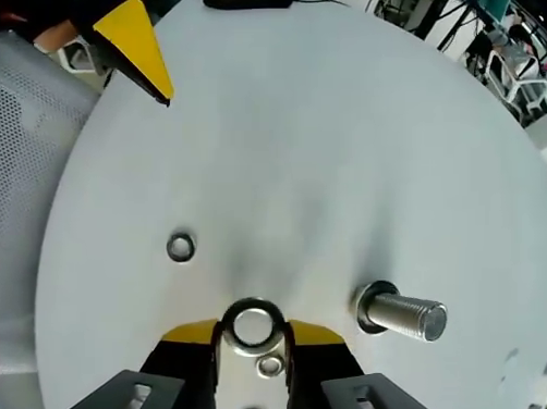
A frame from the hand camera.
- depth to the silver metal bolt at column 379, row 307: 10.6 centimetres.
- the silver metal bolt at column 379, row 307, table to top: 6.6 centimetres.
